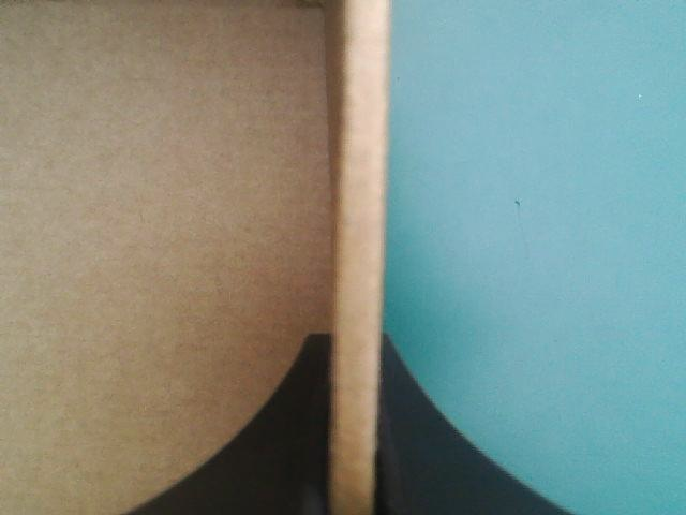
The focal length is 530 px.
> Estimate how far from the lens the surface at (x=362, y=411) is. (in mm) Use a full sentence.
Looking through the camera, the surface at (x=362, y=411) is about 70 mm away.
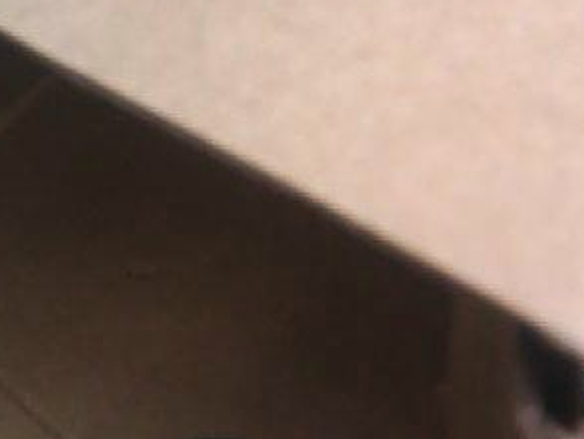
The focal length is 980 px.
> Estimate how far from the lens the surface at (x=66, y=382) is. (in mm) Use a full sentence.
Looking through the camera, the surface at (x=66, y=382) is about 285 mm away.
